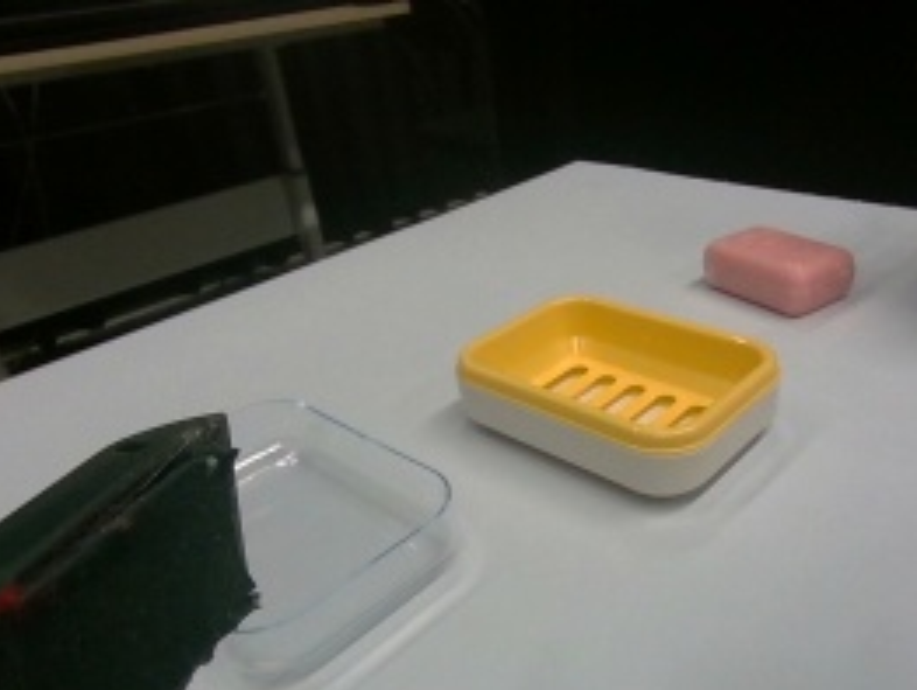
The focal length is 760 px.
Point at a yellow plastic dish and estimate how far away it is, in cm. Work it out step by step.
Pixel: (631, 390)
Endpoints: (462, 351), (759, 432)
Apparent size = sqrt((759 - 462)^2 + (432 - 351)^2) = 308 px
Real size ≈ 13.8 cm
Distance from the camera = focal length * real size / apparent size = 760 * 13.8 / 308 = 34.1 cm
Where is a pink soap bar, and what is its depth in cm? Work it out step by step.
Pixel: (771, 267)
Endpoints: (709, 250), (847, 290)
Apparent size = sqrt((847 - 709)^2 + (290 - 250)^2) = 144 px
Real size ≈ 8.4 cm
Distance from the camera = focal length * real size / apparent size = 760 * 8.4 / 144 = 44.3 cm
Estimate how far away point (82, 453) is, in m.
0.38
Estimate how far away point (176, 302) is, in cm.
207.7
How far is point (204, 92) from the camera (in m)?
1.83
